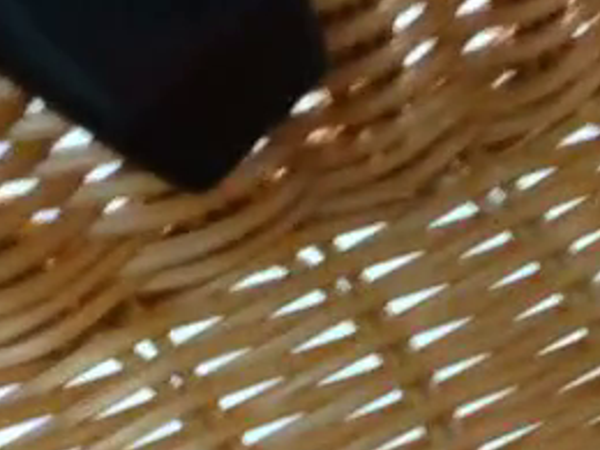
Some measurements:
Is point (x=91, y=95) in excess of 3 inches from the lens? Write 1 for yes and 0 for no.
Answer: 1
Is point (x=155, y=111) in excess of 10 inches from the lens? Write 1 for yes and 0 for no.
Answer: 0
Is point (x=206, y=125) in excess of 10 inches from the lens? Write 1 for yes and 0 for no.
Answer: 0
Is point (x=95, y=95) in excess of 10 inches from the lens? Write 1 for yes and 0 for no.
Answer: 0
